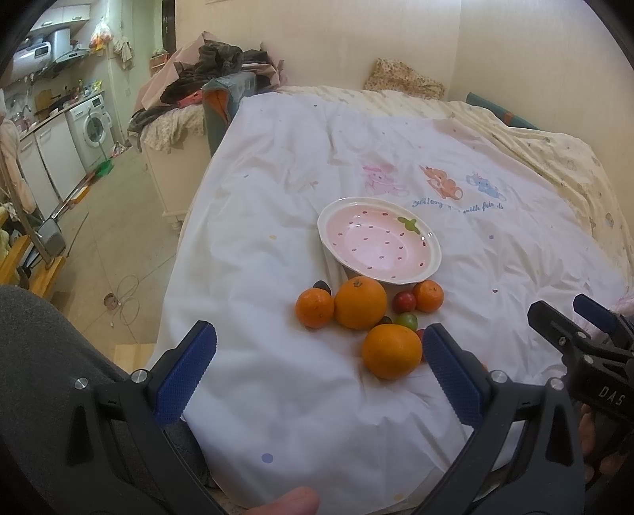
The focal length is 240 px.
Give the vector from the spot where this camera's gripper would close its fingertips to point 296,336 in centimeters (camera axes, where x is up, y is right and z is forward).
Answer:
(-5.3, -2.3, 12.2)

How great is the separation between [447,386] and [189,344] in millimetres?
104

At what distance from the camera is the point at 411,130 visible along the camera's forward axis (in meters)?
0.78

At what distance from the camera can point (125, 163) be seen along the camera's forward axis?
1.69 metres

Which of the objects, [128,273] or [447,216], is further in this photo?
[128,273]

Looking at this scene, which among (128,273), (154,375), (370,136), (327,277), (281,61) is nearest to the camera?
(154,375)

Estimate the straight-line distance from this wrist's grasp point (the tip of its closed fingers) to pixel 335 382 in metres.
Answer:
0.12

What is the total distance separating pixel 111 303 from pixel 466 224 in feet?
4.11

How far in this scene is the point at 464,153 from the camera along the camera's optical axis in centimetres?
69.6

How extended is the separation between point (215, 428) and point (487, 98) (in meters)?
2.08

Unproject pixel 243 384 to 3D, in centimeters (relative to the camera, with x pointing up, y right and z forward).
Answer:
(-12.5, -7.2, 20.4)

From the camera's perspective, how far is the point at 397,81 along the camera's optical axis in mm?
1375

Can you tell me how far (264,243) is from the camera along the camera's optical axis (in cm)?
33.8

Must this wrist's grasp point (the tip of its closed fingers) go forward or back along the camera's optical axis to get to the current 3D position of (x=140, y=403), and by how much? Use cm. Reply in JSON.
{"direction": "back", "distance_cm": 8.2}

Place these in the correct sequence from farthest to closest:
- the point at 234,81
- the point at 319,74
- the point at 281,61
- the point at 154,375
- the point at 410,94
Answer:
the point at 410,94
the point at 319,74
the point at 281,61
the point at 234,81
the point at 154,375

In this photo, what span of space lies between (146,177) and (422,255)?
1919 mm

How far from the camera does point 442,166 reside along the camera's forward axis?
23.50 inches

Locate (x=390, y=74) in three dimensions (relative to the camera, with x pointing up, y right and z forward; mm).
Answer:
(1272, 510, 1331)

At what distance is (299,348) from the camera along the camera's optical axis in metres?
0.24

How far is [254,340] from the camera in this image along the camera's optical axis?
23.1cm

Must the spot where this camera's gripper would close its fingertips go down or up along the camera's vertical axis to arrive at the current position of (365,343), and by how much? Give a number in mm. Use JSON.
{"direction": "down", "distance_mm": 55}

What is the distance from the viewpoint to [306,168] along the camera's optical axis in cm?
50.6

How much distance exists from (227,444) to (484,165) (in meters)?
0.95

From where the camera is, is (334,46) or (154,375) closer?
(154,375)

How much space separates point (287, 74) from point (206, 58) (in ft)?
2.79

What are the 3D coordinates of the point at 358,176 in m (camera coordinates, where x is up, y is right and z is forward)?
(0.170, 0.086, 0.506)

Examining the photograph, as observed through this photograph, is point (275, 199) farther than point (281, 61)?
No
